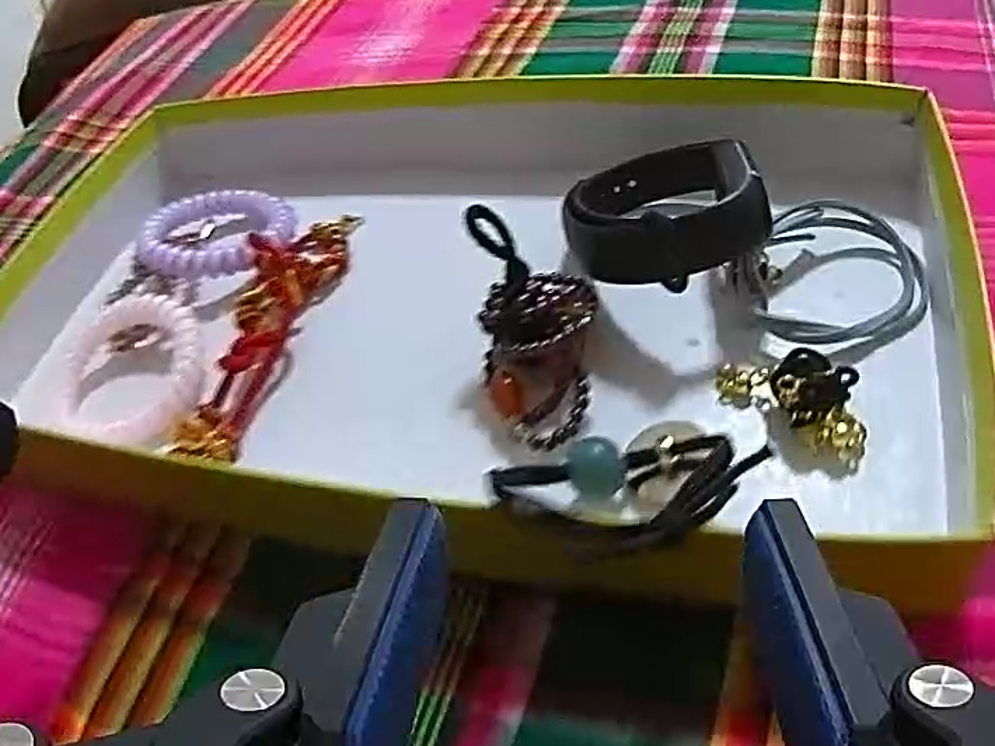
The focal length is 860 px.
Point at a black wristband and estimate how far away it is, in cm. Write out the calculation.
Pixel: (621, 236)
Endpoints: (572, 252), (764, 188)
Size in the image = √((764 − 572)² + (252 − 188)²) = 202 px
Real size ≈ 5.0 cm
Distance = focal length × real size / size in the image = 860 × 5.0 / 202 = 21.3 cm
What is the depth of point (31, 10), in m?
1.352
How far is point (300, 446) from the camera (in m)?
0.209
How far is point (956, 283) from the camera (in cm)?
19.0
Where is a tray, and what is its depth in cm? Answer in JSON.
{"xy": [380, 414], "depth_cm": 21.3}
